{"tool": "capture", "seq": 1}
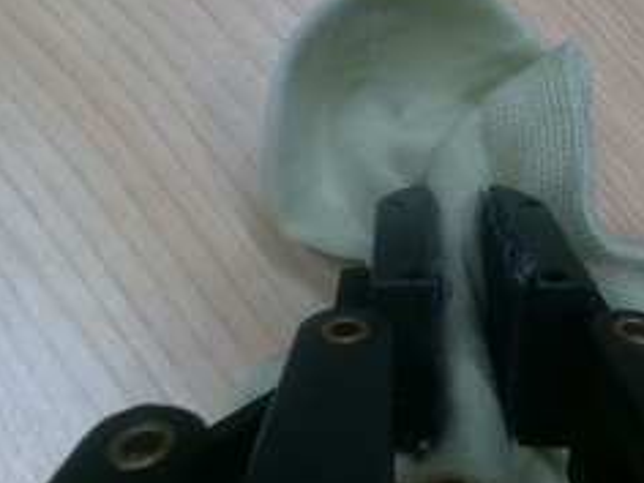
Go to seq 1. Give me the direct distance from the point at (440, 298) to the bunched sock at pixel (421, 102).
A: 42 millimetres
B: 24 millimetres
A

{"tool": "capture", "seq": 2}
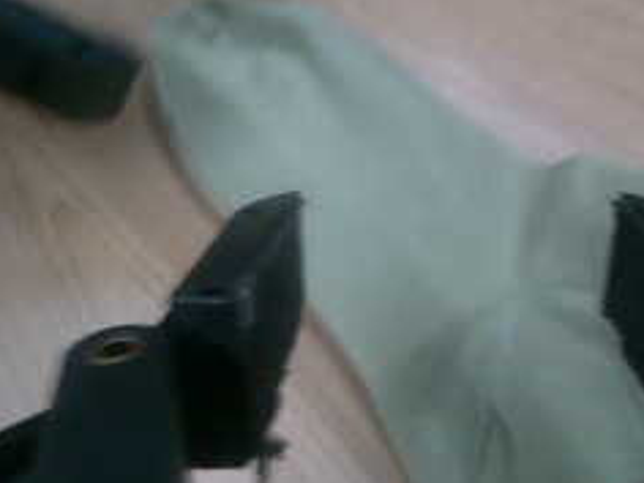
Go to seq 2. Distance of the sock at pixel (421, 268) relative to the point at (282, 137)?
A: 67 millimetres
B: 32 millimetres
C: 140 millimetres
A

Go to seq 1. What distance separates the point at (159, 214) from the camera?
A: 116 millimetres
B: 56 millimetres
A

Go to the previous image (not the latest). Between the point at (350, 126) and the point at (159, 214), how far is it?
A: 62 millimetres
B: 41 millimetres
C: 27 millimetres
B

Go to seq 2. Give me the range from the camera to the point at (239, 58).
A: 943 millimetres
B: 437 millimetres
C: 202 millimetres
C

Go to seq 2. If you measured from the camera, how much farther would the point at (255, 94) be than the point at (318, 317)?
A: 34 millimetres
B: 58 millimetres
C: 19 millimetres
A

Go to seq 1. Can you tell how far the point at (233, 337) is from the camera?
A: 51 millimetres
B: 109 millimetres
B

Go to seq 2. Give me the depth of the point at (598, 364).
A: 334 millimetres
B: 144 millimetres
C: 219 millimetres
B

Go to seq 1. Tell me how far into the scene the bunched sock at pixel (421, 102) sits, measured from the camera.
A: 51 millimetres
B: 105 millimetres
B

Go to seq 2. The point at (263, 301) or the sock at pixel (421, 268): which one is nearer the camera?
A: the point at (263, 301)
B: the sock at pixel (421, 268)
A

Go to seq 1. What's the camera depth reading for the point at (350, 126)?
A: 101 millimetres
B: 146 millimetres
A

